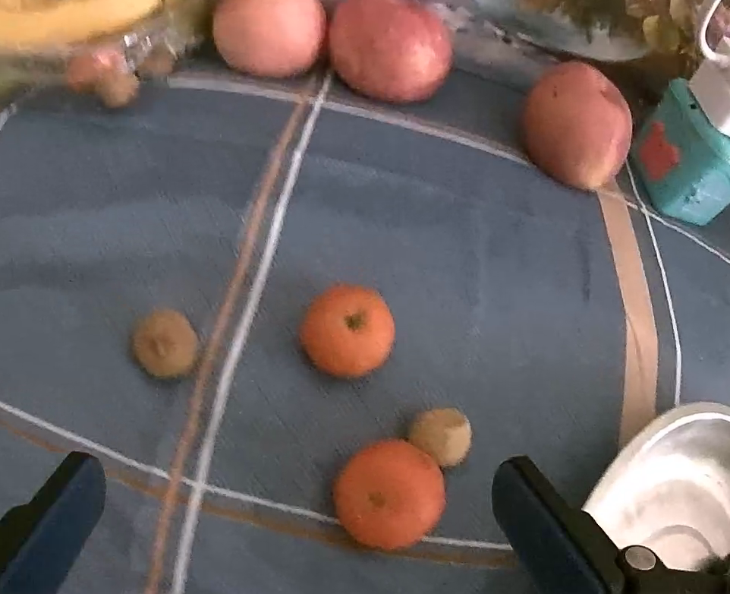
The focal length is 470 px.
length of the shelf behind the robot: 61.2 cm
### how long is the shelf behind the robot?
the shelf behind the robot is 61.2 cm long.

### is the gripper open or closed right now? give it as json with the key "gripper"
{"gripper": "open"}

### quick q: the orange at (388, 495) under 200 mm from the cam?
yes

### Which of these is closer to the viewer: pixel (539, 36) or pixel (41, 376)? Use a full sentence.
For pixel (539, 36) versus pixel (41, 376), closer to the camera is pixel (41, 376).

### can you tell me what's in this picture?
a gripper is over a striped cloth with two small oranges, some little round brown fruits, a few reddish round fruits along the back, a metal bowl and a teal object off to the right.

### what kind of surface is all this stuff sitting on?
it's sitting on a dark blue-grey cloth with white and tan stripes.

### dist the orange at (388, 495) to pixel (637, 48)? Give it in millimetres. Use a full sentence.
The distance from the orange at (388, 495) to pixel (637, 48) is 348 mm.

